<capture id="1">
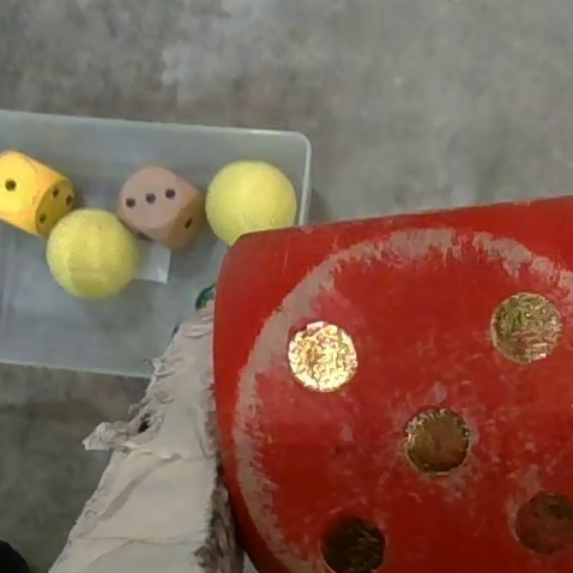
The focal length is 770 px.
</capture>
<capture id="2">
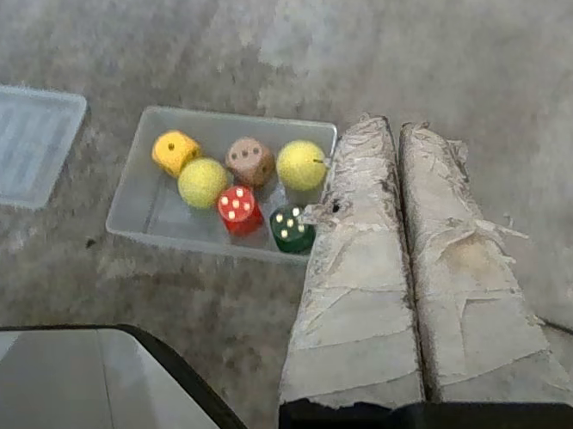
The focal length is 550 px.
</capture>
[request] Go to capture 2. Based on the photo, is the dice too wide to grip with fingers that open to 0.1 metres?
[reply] No.
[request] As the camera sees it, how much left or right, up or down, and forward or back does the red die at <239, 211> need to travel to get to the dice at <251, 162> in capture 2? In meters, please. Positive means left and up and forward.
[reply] [-0.011, 0.063, 0.026]
